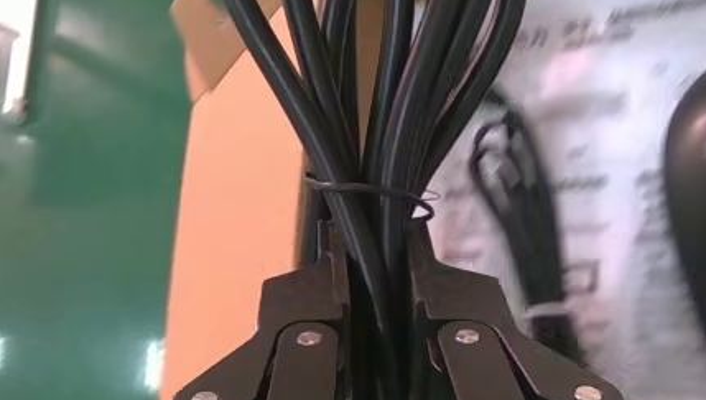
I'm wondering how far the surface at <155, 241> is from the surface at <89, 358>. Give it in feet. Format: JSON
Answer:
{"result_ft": 1.0}
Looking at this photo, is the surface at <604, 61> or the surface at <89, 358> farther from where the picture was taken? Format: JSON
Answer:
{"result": "surface at <89, 358>"}
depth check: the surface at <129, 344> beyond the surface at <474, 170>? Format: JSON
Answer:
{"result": true}
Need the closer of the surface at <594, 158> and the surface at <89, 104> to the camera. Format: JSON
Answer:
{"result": "surface at <594, 158>"}
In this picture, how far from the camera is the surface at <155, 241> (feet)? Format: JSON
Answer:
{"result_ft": 5.1}
